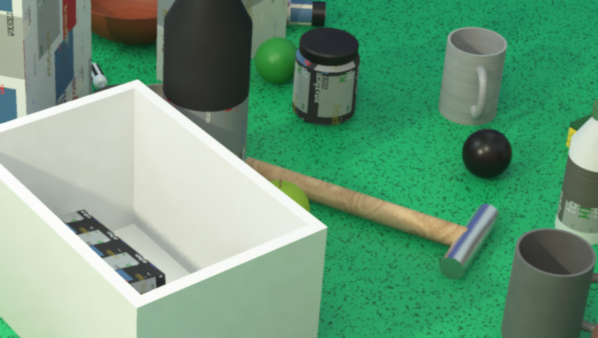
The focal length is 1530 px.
Does the jar seen at (326, 77) surpass 3.3 centimetres in width? Yes or no?
Yes.
Looking at this photo, what's the depth of the battery seen at (306, 13)? Round it. Write numbers in words.
One hundred ninety-eight centimetres.
